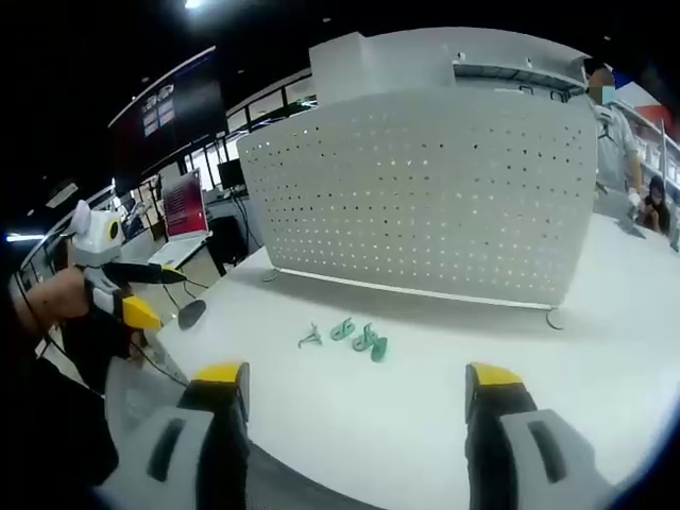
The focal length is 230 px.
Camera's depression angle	28°
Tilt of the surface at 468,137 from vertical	0°
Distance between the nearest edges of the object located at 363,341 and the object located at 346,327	22 millimeters
